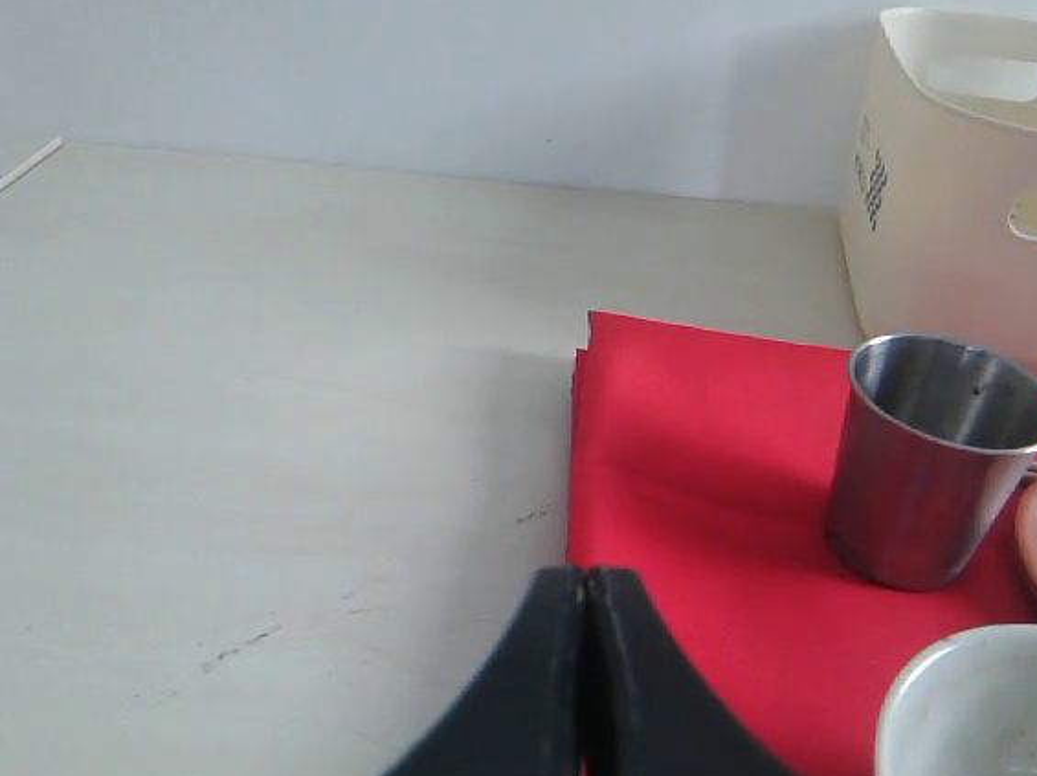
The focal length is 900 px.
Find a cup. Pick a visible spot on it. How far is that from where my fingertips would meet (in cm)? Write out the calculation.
Where the fingertips would meet: pixel (596, 633), depth ≈ 12.0 cm
Cup: pixel (935, 461), depth ≈ 31.6 cm
Forward = object depth - fingertip depth = 31.6 - 12.0 = 19.6 cm
Right of the fingertips ≈ 12.1 cm
Down from the fingertips ≈ -0.8 cm
Total distance = √(forward² + right² + down²) = √(19.6² + 12.1² + (-0.8)²) = 23.0 cm
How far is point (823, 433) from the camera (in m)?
0.423
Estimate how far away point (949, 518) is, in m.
0.334
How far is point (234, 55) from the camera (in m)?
0.624
